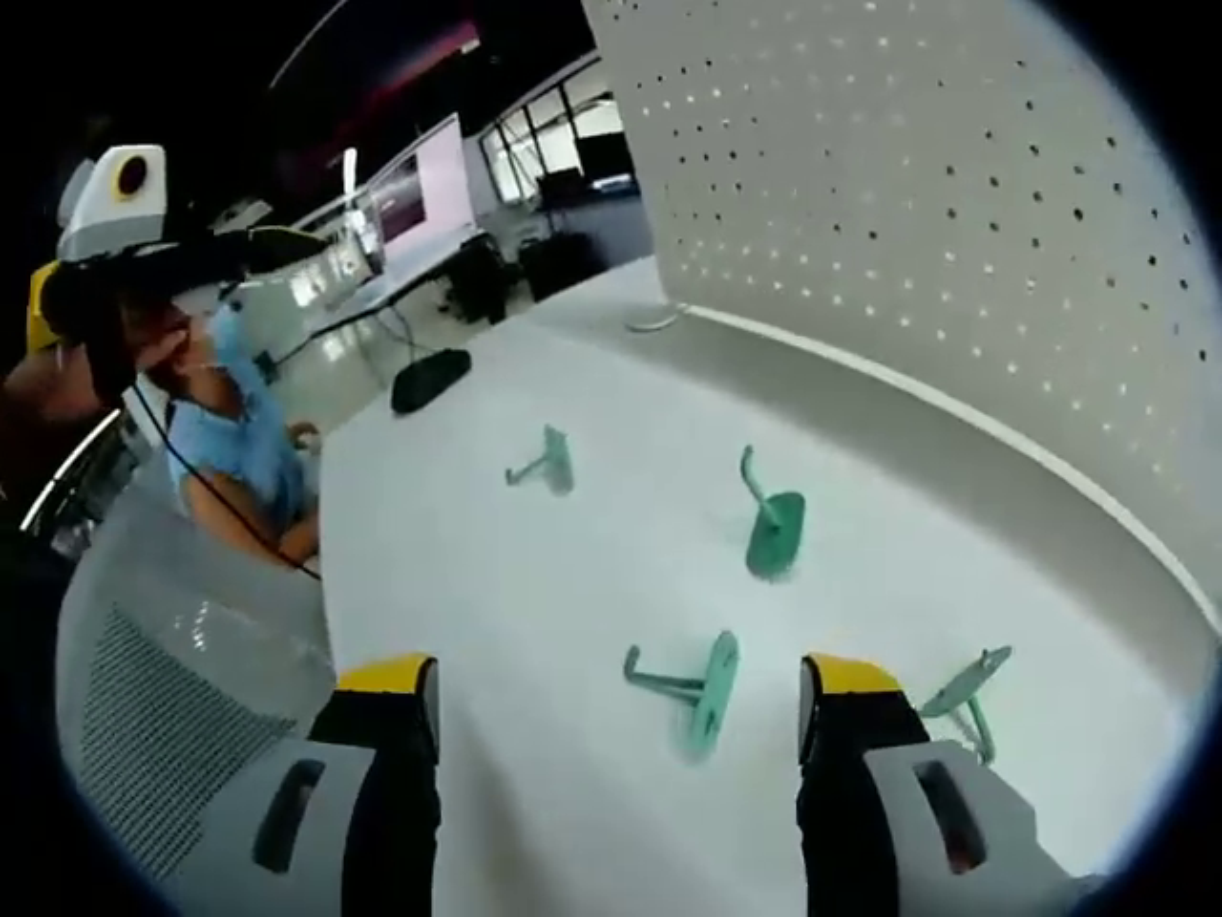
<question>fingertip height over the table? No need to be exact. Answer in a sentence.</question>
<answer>The drop is 3 cm.</answer>
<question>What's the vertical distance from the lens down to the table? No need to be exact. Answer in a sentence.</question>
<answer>It's 15 cm up.</answer>
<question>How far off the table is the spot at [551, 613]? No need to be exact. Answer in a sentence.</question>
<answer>Its height is 0 cm.</answer>
